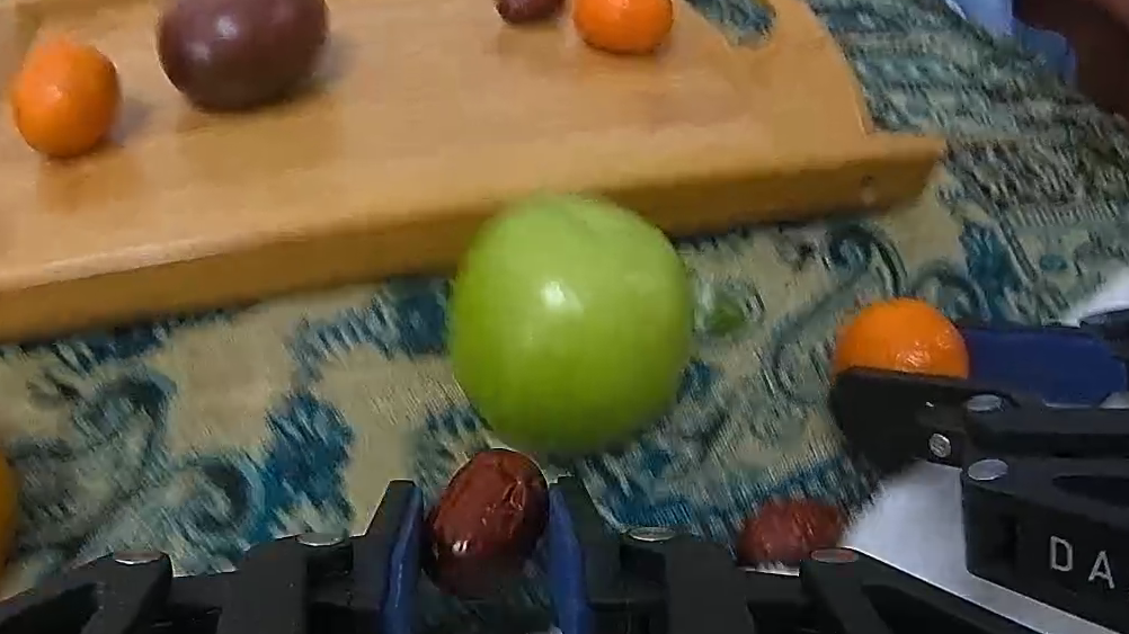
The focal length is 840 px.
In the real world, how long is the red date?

0.027m

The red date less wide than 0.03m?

yes

